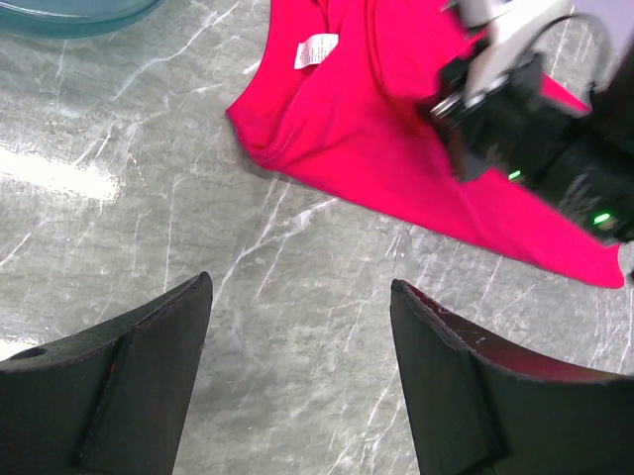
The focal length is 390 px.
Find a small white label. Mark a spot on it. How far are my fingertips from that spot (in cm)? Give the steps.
Where the fingertips would meet: pixel (300, 286), depth ~ 14.9 cm
Small white label: pixel (318, 47), depth ~ 31.7 cm
Forward = object depth - fingertip depth = 31.7 - 14.9 = 16.8 cm
Right of the fingertips ~ 0.8 cm
Down from the fingertips ~ -17.7 cm
Straight-line distance = sqrt(forward**2 + right**2 + down**2) = sqrt(16.8**2 + 0.8**2 + (-17.7)**2) = 24.4 cm
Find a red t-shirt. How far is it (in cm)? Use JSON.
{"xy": [335, 124], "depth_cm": 34.2}
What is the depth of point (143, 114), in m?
0.277
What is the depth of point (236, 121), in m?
0.301
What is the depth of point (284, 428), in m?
0.333
